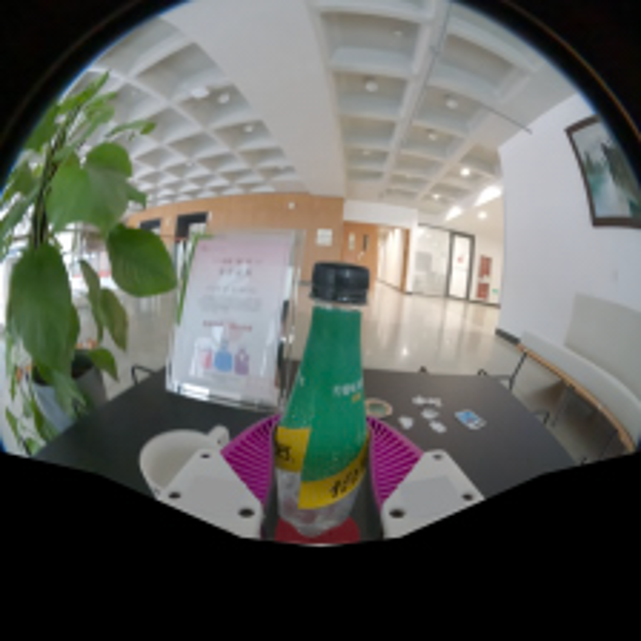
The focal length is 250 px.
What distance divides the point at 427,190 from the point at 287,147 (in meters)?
3.542

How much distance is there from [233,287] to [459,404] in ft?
1.707

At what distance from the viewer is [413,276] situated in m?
6.428

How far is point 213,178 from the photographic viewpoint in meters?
5.602

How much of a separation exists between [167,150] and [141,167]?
1356 mm

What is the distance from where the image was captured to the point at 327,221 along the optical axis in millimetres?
6833

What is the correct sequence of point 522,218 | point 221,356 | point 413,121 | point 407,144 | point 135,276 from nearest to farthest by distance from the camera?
point 221,356 → point 135,276 → point 522,218 → point 413,121 → point 407,144

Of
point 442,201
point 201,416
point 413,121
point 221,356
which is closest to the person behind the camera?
point 201,416

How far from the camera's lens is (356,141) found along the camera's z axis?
11.940 ft

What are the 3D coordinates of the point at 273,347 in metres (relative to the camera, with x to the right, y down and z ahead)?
(-0.082, 0.048, 0.425)

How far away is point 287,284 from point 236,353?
15.2cm

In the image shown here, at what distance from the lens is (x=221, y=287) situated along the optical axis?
43.7cm

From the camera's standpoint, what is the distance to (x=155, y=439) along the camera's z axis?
18.8cm

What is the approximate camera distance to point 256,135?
12.074 feet

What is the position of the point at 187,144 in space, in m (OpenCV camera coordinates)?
(-2.717, -3.573, 3.554)

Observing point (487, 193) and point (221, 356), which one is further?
point (487, 193)

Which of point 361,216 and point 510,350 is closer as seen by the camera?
point 510,350

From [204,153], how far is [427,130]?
4.264 metres

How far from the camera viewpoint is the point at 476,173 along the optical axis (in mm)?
3772

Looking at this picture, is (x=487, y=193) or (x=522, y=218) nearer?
(x=522, y=218)

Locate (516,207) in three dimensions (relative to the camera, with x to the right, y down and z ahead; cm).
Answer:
(266.6, -152.8, 231.0)

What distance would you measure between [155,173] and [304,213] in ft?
14.731

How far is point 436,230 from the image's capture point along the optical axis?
6.159 meters
